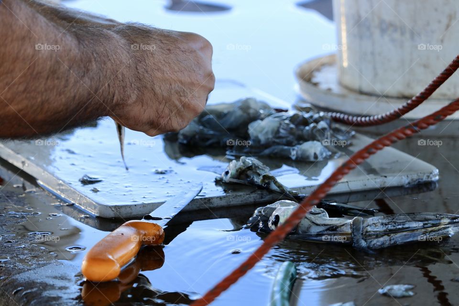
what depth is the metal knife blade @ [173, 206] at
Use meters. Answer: 0.822 meters.
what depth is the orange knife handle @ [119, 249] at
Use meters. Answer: 0.715 meters.
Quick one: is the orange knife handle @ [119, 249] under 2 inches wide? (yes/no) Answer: Yes.
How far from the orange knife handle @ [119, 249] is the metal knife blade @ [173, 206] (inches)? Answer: 4.6 inches.
